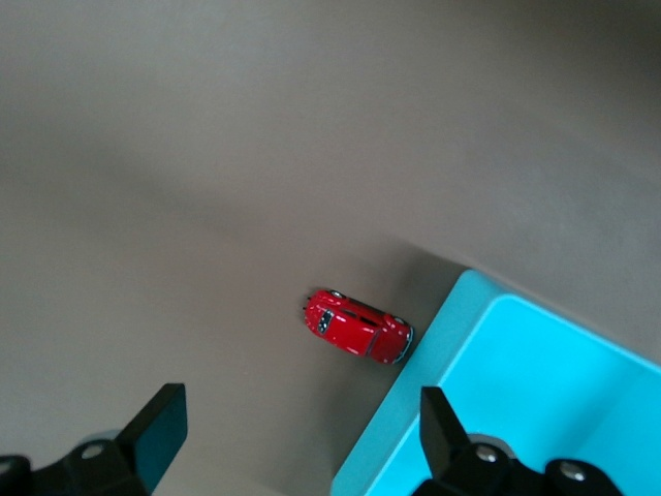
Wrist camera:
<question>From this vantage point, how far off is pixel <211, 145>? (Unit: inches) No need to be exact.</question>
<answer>14 in</answer>
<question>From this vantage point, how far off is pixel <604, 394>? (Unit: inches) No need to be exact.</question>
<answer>15 in</answer>
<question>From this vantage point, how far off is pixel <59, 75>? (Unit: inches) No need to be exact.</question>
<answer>13 in</answer>
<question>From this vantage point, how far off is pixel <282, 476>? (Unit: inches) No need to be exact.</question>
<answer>17 in</answer>
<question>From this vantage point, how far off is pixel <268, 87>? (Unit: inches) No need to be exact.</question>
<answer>13 in</answer>
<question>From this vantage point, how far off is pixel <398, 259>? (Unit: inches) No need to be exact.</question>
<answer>14 in</answer>
